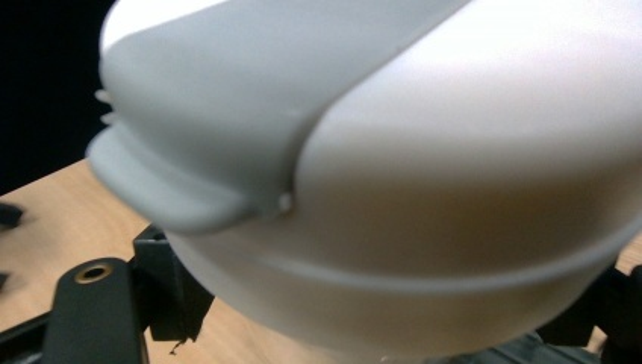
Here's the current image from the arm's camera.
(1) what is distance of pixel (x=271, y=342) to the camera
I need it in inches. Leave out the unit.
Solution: 9.6
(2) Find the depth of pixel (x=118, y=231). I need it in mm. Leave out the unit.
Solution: 347
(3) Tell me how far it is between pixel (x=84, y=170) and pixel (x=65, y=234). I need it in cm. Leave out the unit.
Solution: 12.3
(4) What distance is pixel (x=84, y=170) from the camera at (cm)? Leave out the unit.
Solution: 43.7
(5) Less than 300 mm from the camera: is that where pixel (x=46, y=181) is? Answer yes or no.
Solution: No
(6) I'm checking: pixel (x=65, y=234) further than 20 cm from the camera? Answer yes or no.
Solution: Yes
